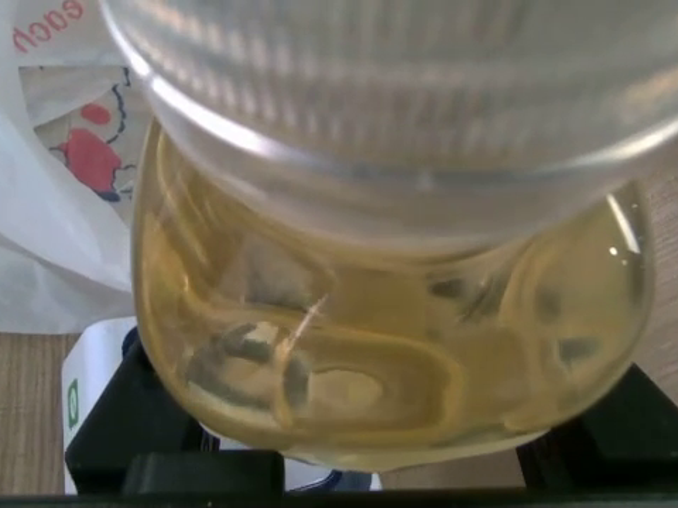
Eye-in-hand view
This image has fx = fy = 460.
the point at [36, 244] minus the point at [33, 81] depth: -6.1 cm
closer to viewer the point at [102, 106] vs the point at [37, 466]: The point at [37, 466]
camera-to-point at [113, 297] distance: 21.1 cm
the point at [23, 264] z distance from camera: 19.7 cm
